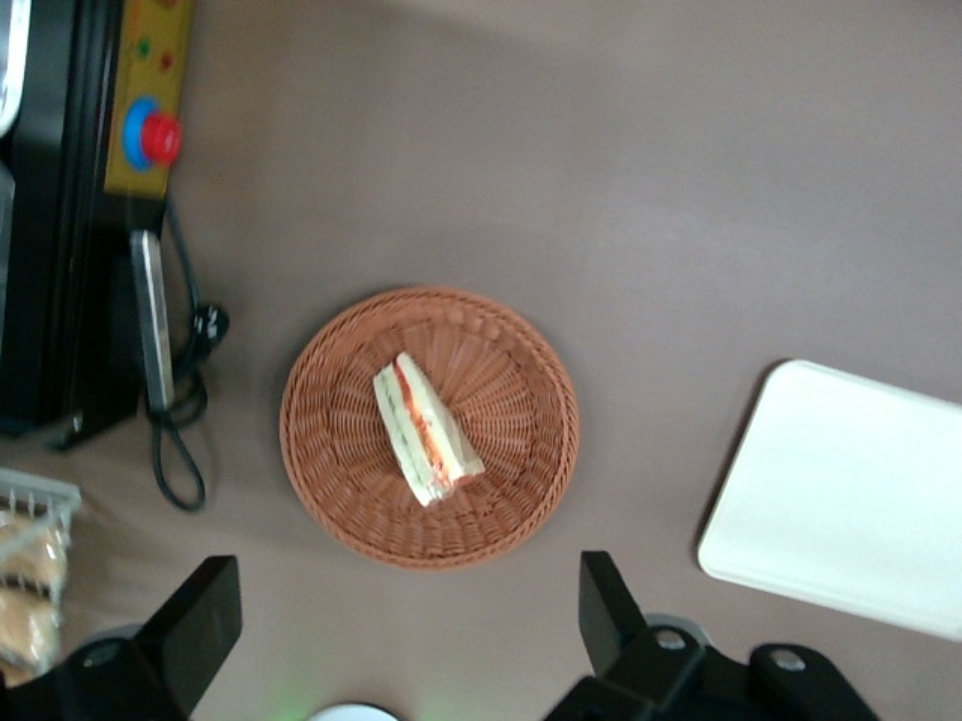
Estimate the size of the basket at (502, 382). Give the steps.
Real size ~ 29.1 cm
Opposite edges: (280, 428), (577, 428)
Size in the image = 577 - 280 = 297 px
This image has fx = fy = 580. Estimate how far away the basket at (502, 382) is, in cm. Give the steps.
Depth = focal length * real size / size in the image = 580 * 29.1 / 297 = 56.8 cm
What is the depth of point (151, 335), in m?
0.50
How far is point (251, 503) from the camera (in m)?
0.64
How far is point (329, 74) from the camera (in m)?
0.55
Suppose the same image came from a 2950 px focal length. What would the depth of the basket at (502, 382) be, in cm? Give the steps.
Depth = focal length * real size / size in the image = 2950 * 29.1 / 297 = 289.0 cm
